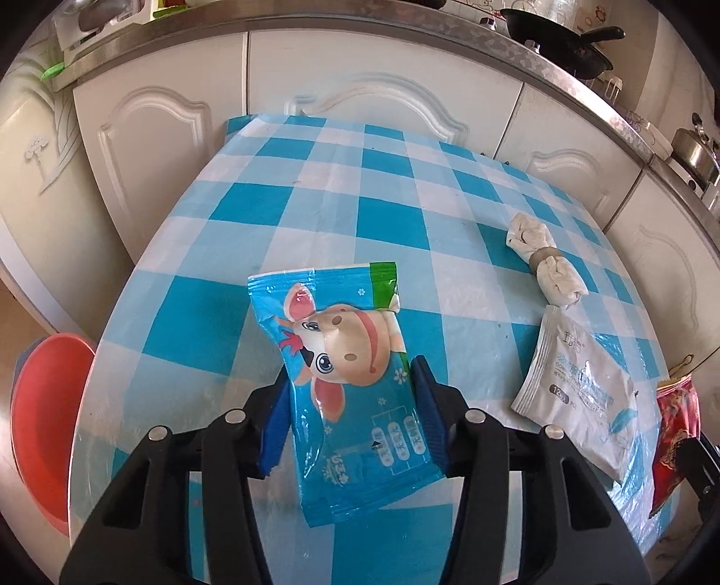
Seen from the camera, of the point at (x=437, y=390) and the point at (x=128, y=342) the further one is the point at (x=128, y=342).
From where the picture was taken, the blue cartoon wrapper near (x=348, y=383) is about 11 centimeters away.
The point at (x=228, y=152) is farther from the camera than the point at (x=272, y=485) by 16 centimeters.
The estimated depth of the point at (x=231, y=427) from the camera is 7 centimeters.
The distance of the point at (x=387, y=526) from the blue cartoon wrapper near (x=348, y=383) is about 7 centimeters.
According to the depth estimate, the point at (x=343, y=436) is 10 centimeters from the camera.
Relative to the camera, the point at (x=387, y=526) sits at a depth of 9 centimeters.
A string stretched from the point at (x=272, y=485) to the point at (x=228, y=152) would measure 30 centimeters.
